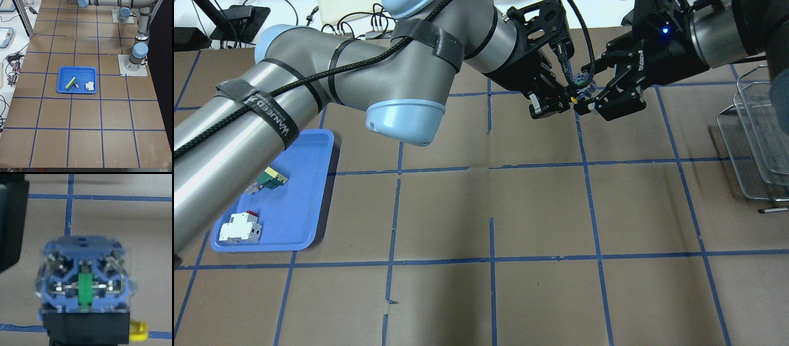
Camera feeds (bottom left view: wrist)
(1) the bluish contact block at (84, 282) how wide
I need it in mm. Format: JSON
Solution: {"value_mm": 33}
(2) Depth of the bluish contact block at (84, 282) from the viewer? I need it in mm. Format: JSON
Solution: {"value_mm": 124}
